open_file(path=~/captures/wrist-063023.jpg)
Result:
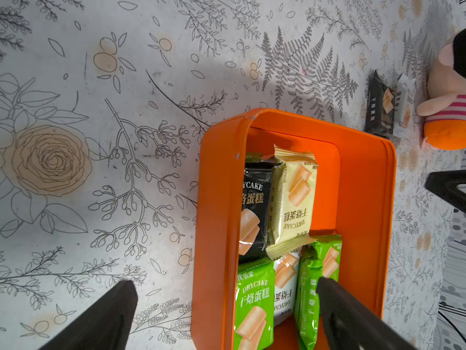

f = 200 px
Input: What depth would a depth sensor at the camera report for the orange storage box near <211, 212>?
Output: 13.5 cm.
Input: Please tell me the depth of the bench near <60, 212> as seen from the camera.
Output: 11.4 cm.
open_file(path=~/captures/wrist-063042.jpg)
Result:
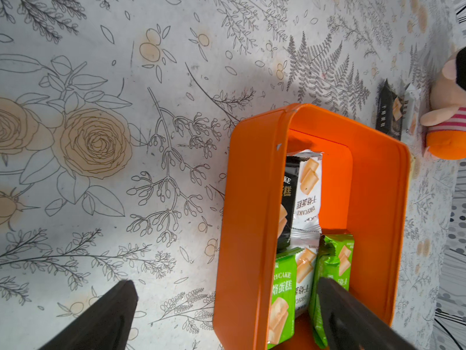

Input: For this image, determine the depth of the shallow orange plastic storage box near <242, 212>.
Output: 14.3 cm.
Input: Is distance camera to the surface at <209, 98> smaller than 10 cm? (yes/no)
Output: No.
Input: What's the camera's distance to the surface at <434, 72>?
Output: 41.0 cm.
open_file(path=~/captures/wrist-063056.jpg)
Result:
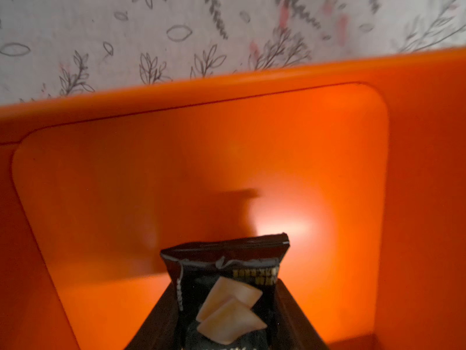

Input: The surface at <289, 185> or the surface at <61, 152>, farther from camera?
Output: The surface at <289, 185>.
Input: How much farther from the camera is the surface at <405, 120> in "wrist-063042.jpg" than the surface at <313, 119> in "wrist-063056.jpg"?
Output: 22.1 cm.
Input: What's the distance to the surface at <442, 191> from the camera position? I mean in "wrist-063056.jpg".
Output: 9.2 cm.
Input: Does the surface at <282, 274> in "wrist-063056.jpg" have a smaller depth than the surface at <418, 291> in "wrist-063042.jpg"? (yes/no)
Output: Yes.
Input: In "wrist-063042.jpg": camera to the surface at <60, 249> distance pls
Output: 10.8 cm.
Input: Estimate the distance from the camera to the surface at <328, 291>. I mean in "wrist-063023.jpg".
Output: 8.7 cm.
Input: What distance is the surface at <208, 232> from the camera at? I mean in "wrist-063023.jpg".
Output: 14.0 cm.
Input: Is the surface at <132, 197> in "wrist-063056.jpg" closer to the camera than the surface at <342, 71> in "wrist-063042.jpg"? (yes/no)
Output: Yes.
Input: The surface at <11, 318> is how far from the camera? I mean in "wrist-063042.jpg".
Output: 9.8 cm.
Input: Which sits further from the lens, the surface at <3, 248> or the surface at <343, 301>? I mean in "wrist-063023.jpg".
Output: The surface at <3, 248>.
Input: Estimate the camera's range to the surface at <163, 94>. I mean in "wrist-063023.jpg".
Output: 14.2 cm.
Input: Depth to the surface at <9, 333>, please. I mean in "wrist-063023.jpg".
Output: 10.4 cm.
